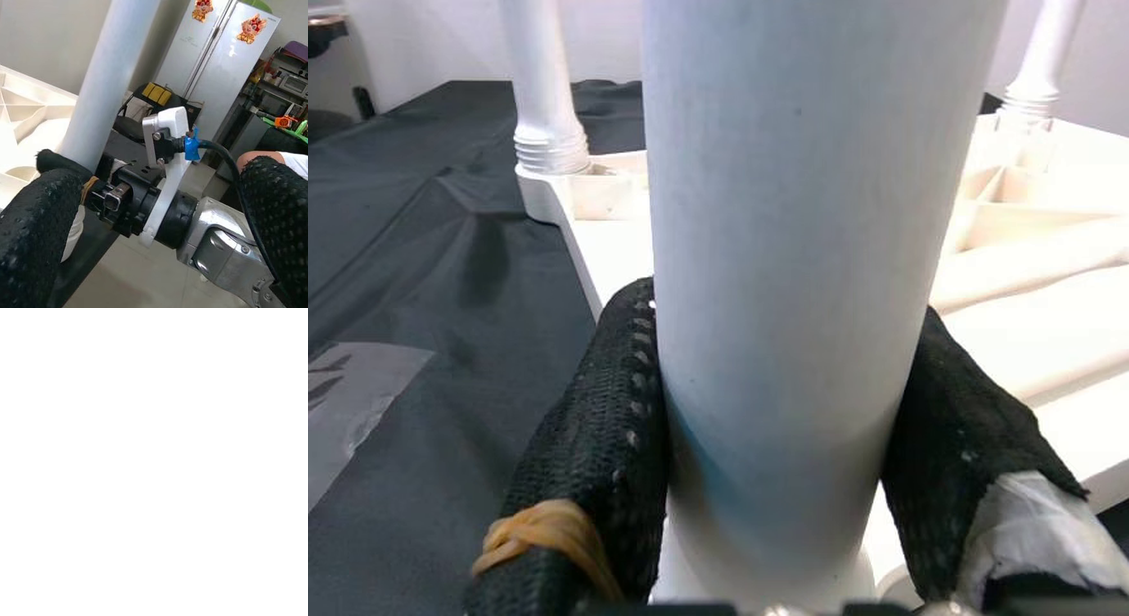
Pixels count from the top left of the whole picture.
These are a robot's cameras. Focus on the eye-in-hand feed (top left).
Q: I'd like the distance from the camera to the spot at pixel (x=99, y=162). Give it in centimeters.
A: ~25.5 cm
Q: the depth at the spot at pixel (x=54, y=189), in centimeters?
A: ~7.6 cm
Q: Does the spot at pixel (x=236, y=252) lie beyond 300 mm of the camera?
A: No
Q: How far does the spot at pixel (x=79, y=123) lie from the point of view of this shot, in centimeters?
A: ~23.3 cm
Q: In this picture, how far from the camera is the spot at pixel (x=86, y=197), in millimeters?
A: ~216 mm
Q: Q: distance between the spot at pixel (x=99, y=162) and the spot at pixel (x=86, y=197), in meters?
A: ~0.048 m
